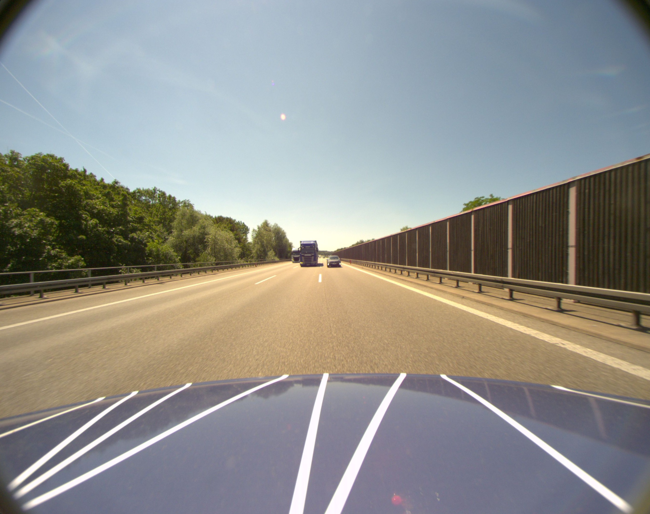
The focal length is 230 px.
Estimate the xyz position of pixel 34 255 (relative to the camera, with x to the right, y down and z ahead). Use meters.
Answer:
(-16.61, -0.24, 13.01)

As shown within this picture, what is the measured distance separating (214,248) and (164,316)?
30.6m

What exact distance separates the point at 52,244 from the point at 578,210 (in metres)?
25.4

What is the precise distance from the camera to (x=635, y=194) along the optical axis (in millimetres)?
4867

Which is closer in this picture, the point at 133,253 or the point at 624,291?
the point at 624,291

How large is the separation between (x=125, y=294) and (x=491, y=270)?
1704cm

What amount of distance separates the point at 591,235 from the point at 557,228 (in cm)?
81

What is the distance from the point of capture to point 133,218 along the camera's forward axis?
70.4ft

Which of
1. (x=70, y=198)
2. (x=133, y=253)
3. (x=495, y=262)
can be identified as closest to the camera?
(x=495, y=262)

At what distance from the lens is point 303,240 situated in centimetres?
3634

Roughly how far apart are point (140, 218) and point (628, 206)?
29.9 meters

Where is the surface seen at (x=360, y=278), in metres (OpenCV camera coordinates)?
(2.36, 1.31, 15.49)

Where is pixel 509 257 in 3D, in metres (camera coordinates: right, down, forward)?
(6.57, -0.09, 8.20)

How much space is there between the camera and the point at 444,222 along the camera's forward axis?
12.3 m

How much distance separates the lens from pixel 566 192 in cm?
619

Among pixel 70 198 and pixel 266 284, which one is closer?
pixel 266 284

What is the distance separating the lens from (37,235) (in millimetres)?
12787

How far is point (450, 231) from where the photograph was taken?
11.8 metres

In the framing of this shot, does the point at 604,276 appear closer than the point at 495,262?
Yes

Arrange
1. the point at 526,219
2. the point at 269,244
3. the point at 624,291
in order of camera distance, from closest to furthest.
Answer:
1. the point at 624,291
2. the point at 526,219
3. the point at 269,244

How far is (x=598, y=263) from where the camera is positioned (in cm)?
552

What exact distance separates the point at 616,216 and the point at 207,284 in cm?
1774

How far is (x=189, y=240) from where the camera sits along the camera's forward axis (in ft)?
128
